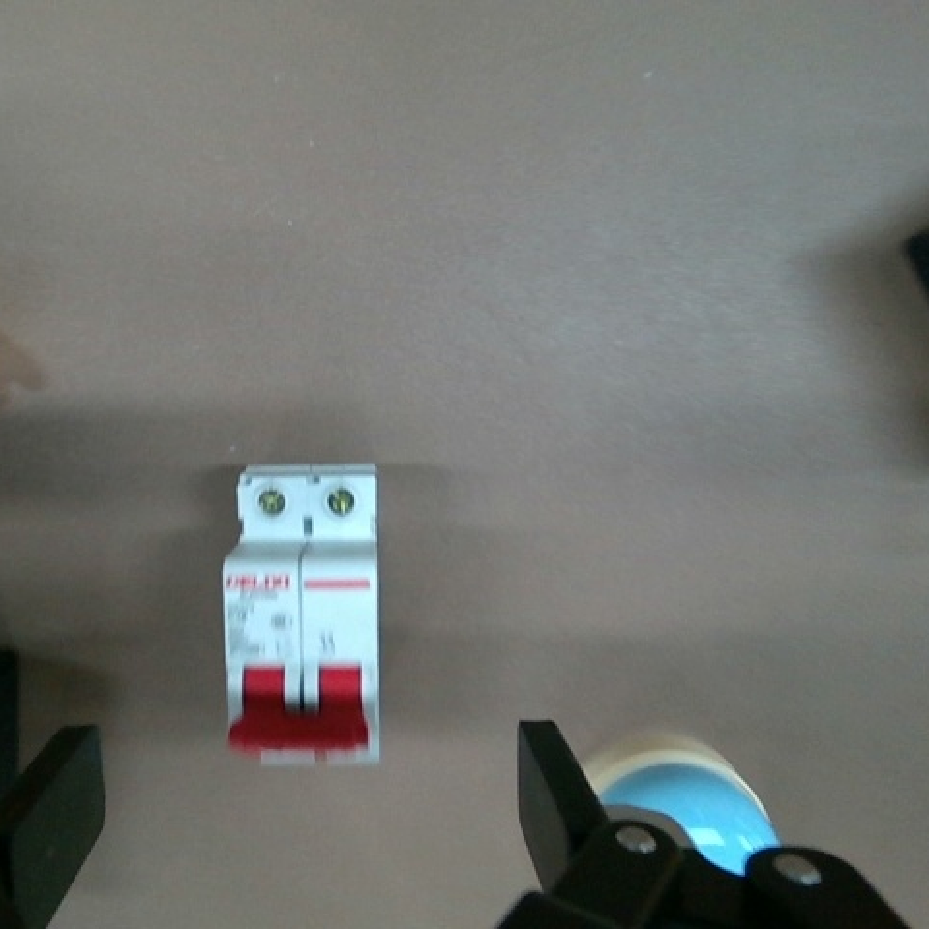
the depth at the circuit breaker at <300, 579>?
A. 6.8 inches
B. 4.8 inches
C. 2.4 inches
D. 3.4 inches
A
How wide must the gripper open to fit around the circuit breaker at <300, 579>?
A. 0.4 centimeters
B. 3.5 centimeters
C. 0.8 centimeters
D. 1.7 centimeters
B
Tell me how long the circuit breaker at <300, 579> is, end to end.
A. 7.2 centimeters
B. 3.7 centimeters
A
